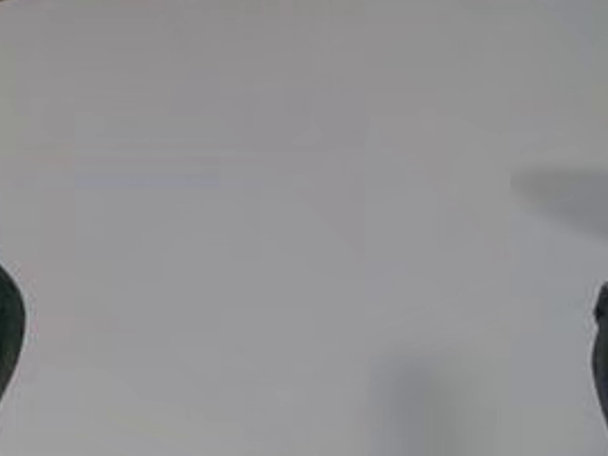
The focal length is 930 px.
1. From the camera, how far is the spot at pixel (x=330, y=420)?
I'd estimate 0.255 m.
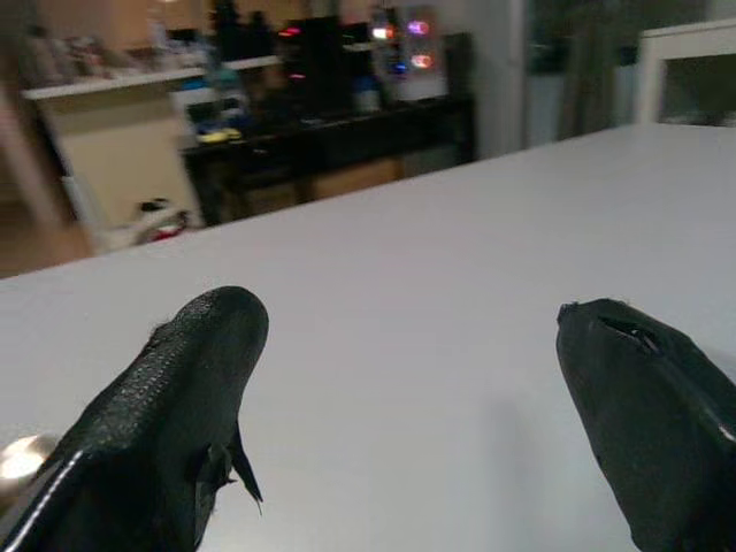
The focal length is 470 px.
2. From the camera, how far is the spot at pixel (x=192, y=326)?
I'd estimate 0.076 m.
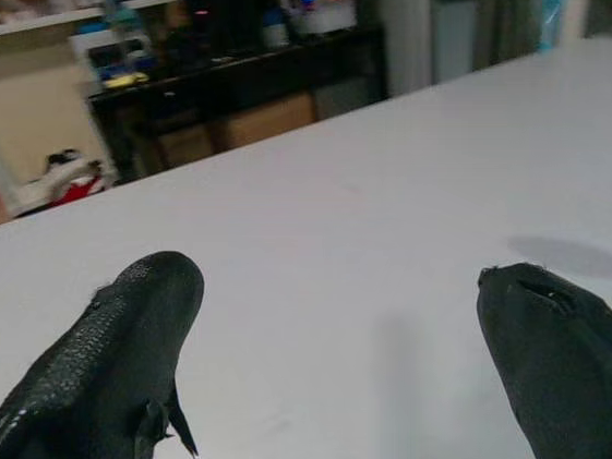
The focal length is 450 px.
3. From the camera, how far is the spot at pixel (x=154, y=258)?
I'd estimate 0.086 m.
